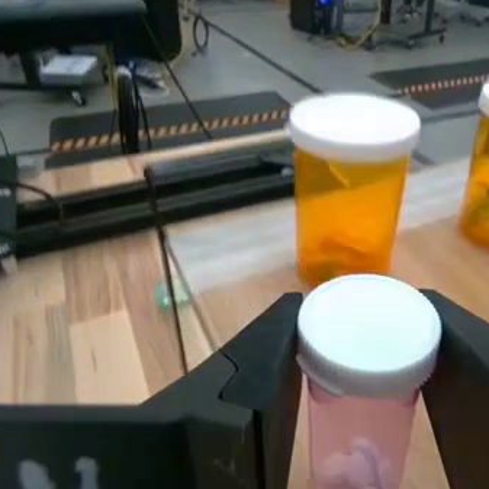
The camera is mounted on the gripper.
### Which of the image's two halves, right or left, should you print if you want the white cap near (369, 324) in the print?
right

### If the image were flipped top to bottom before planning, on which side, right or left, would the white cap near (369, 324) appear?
right

